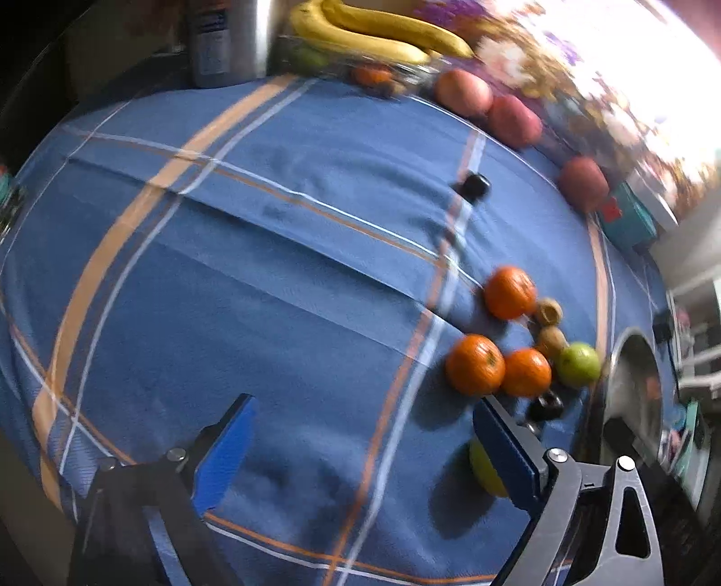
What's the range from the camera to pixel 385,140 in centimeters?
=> around 21.5cm
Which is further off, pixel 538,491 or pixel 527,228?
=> pixel 527,228
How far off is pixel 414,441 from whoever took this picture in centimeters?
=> around 15.0cm
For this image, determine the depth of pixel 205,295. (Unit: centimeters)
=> around 14.4cm
